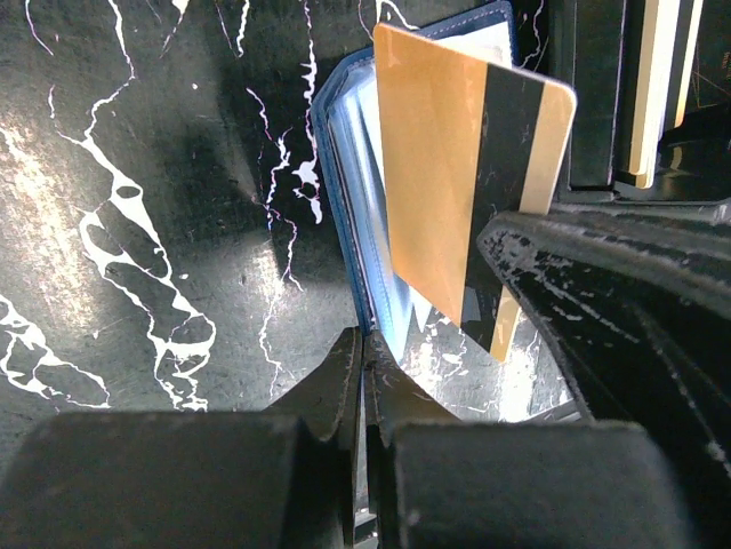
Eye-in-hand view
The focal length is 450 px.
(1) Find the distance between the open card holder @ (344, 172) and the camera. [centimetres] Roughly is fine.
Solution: 12 centimetres
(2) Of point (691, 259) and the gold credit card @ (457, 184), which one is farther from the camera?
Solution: the gold credit card @ (457, 184)
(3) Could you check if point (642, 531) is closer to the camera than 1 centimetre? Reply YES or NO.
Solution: NO
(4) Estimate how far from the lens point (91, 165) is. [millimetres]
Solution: 149 millimetres
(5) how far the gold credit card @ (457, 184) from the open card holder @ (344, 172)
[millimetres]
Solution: 30 millimetres
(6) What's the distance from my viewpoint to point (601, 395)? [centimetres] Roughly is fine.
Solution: 9 centimetres
